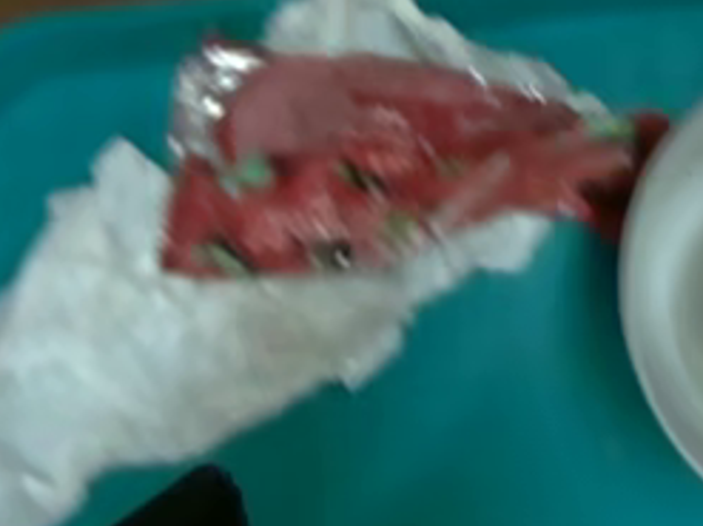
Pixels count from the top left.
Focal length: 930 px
Which sits further from the lens, the spot at pixel (690, 385) or the spot at pixel (305, 416)?
=> The spot at pixel (305, 416)
Could you estimate how far the spot at pixel (189, 123) is from the camera?
=> 22.8 centimetres
Work out how far the spot at pixel (493, 49) is from the camera's viewpoint.
=> 26.7 centimetres
